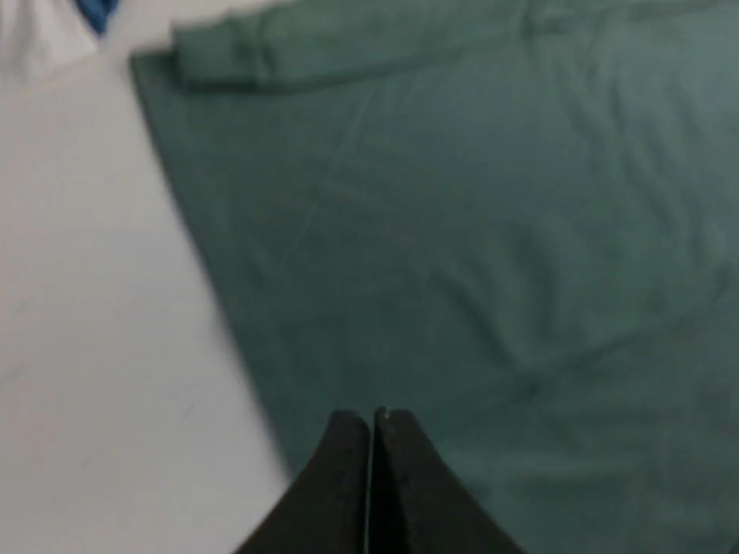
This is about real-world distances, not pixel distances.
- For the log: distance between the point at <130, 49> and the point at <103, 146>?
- Around 4.2 inches.
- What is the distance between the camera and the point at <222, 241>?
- About 17.6 inches.
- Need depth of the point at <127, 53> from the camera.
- It's about 21.6 inches away.
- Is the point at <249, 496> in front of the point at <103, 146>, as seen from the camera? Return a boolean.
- true
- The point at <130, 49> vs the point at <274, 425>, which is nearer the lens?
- The point at <274, 425> is nearer the lens.
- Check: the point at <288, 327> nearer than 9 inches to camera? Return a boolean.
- false
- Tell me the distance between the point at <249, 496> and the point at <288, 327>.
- Roughly 3.9 inches.
